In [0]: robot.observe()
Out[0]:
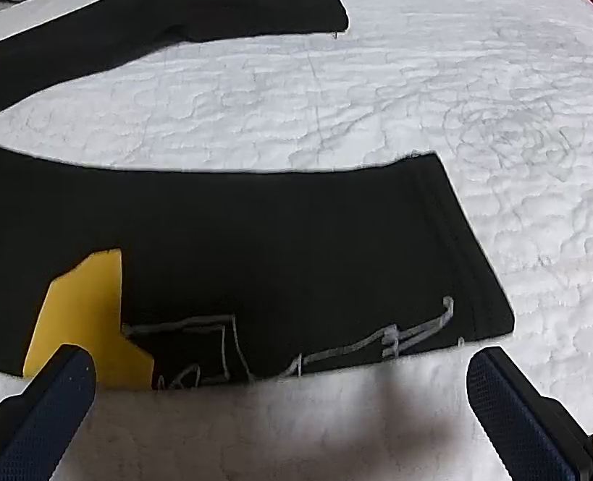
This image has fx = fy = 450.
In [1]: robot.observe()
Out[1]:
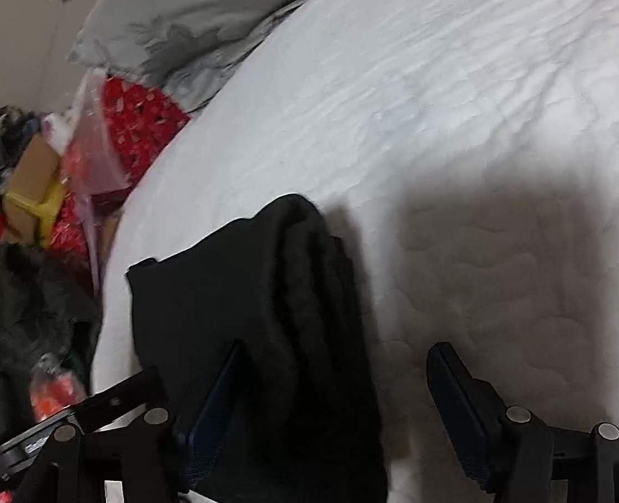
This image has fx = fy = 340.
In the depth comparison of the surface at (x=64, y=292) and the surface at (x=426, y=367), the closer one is the surface at (x=426, y=367).
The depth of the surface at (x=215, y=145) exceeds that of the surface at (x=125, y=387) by 15.9 centimeters.
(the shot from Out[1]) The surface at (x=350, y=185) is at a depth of 17.1 centimeters.
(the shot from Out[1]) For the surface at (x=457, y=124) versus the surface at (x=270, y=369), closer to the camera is the surface at (x=270, y=369).
